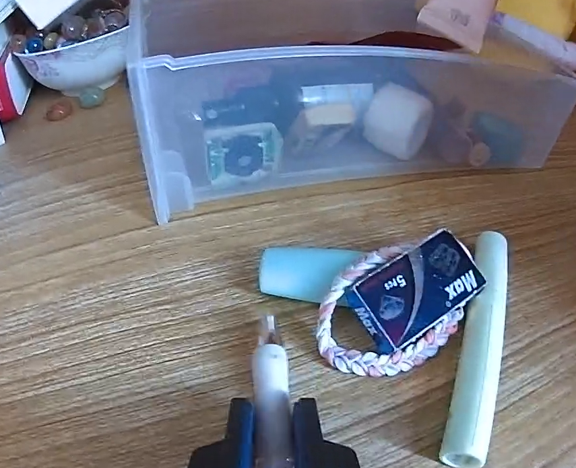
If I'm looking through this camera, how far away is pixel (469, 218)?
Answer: 203 millimetres
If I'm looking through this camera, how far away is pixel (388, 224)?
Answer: 193 millimetres
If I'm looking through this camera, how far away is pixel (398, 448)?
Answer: 117 millimetres
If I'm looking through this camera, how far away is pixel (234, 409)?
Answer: 103 millimetres
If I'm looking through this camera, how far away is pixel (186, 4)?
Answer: 252 millimetres
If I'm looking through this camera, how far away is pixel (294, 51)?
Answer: 147 millimetres
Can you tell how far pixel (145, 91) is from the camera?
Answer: 138 millimetres
